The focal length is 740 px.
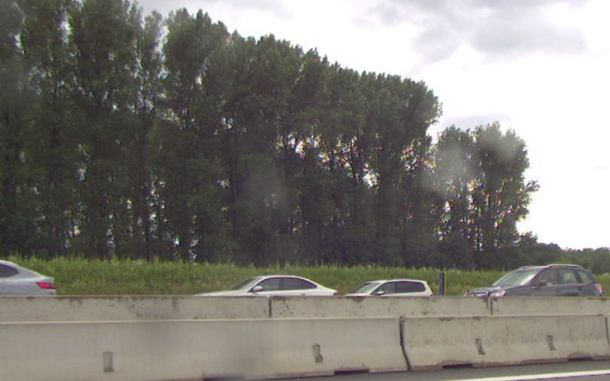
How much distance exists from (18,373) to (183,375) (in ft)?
6.53

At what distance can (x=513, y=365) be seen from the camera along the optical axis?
1098 cm

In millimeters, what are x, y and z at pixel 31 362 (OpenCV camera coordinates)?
(-3240, 1965, 8617)

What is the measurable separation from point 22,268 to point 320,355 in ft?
24.8

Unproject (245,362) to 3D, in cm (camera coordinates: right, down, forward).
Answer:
(-81, 225, 985)

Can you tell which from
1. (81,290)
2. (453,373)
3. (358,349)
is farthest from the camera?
(81,290)

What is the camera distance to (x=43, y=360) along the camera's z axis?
342 inches

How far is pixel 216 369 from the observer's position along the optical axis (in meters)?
9.64

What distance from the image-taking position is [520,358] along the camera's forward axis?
11214 millimetres

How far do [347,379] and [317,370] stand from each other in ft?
2.78

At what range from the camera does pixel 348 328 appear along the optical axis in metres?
10.8

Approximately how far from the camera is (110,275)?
4778 centimetres

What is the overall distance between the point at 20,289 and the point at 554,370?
8907mm

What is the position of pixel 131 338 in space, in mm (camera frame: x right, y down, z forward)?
(-2206, 1813, 9258)

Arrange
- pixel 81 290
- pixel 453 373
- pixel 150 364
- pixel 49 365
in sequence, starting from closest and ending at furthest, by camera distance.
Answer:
pixel 49 365 → pixel 150 364 → pixel 453 373 → pixel 81 290

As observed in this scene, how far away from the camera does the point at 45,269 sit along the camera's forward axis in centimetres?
1524

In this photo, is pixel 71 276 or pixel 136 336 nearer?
pixel 136 336

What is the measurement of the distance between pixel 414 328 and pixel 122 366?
15.1ft

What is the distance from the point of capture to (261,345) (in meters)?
10.1

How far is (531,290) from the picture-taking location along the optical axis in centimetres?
1865

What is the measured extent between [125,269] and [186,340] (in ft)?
133

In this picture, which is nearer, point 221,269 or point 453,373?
point 453,373

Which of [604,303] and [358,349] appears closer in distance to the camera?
[604,303]
